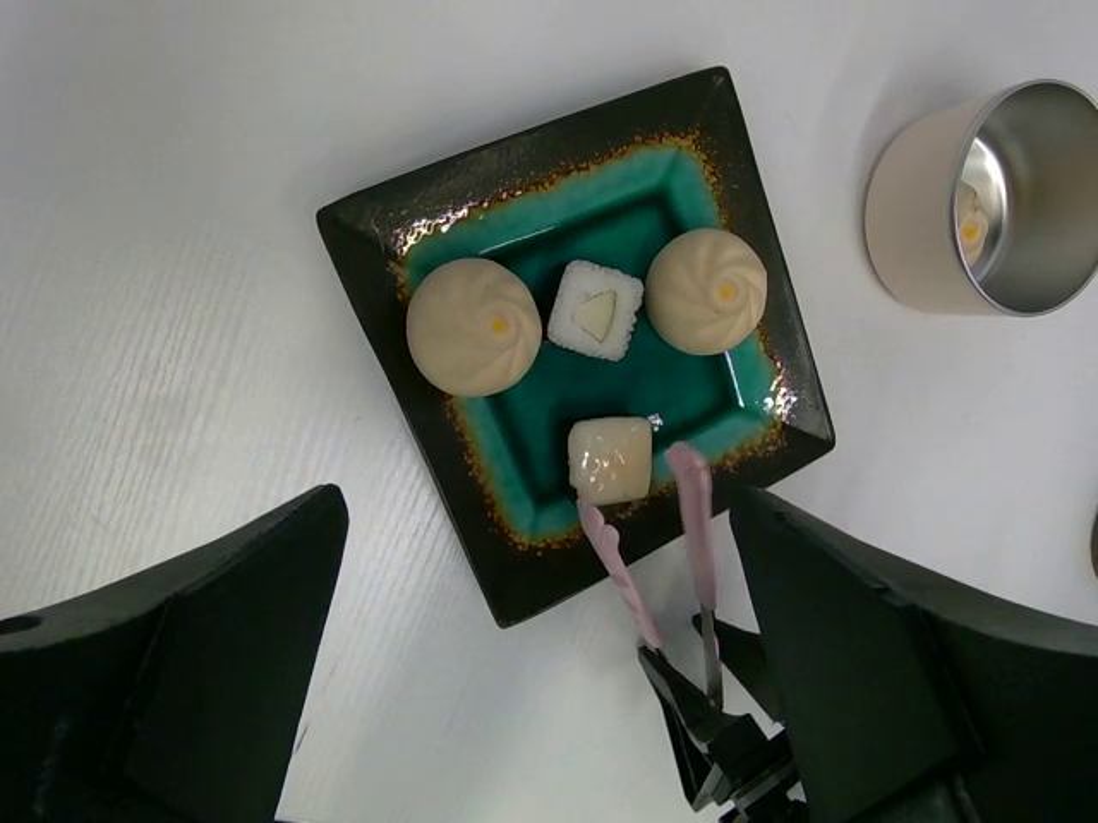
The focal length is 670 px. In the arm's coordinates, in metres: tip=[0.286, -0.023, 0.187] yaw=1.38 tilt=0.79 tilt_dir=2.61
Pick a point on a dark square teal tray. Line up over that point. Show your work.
Dark square teal tray: pixel (601, 184)
Going straight down, the gripper lands at: (432, 415)
Gap right in the picture: about 0.080 m
Gap up in the picture: about 0.106 m
Picture right, in the arm's axes = (cos(yaw), sin(yaw)) = (cos(1.38), sin(1.38)) = (0.190, 0.982)
Picture up, in the arm's axes = (-sin(yaw), cos(yaw)) = (-0.982, 0.190)
Move = gap right * picture right + gap up * picture up = 0.080 * (0.190, 0.982) + 0.106 * (-0.982, 0.190) = (-0.089, 0.099) m
Target = tip + move = (0.286, -0.023) + (-0.089, 0.099) = (0.197, 0.076) m
Length of the move = sqrt((-0.089)^2 + 0.099^2) = 0.133 m
Lined up to begin with (within 0.02 m)? 0.133 >= 0.02, so no
